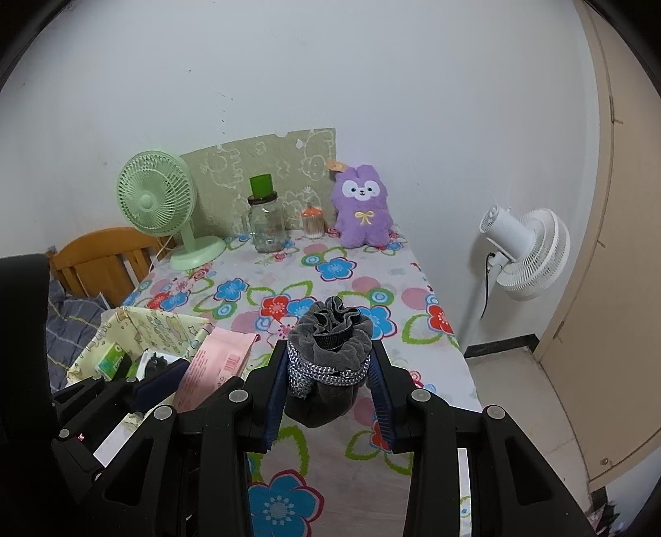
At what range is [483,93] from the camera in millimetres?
473

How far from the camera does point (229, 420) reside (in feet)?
0.210

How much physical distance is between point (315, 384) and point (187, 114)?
30.45 inches

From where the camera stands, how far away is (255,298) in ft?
1.522

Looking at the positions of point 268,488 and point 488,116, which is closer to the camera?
point 268,488

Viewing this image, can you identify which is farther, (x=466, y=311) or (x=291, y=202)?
(x=466, y=311)

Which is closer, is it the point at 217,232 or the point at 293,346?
the point at 293,346

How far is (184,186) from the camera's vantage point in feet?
1.496

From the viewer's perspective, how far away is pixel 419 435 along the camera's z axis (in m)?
0.063

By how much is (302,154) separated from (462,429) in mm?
683

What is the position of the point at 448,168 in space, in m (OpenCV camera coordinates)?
(0.343, -0.328, 0.620)

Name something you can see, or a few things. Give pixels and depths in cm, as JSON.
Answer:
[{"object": "white fan", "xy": [525, 252], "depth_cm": 53.8}]

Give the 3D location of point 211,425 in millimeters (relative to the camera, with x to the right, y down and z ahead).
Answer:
(-35, 42, 61)

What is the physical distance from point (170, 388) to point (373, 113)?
0.691 meters

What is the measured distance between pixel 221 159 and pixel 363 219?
433 mm

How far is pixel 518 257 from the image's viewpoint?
560mm

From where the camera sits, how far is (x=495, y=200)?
2.169 feet

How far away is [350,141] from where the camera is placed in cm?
59.2
